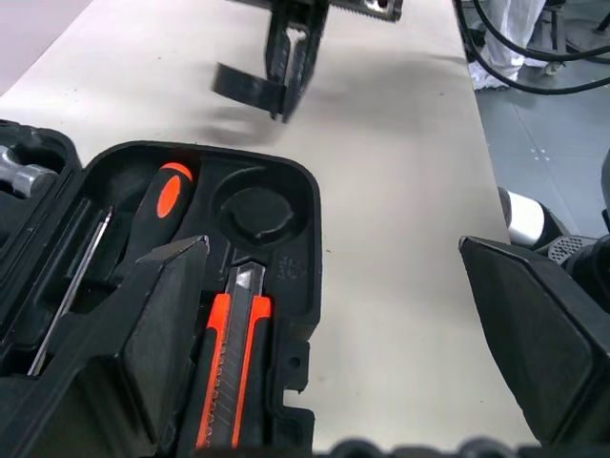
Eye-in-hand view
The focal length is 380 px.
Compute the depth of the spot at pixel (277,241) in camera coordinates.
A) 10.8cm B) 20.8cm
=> B) 20.8cm
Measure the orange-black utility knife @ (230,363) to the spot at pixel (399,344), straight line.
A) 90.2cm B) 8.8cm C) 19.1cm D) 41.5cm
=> B) 8.8cm
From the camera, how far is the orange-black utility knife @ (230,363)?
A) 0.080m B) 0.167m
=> B) 0.167m
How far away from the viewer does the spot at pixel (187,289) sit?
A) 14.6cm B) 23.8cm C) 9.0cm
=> C) 9.0cm
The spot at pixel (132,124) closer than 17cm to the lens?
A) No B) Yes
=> A) No
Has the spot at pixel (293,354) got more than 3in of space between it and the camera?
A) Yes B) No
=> A) Yes
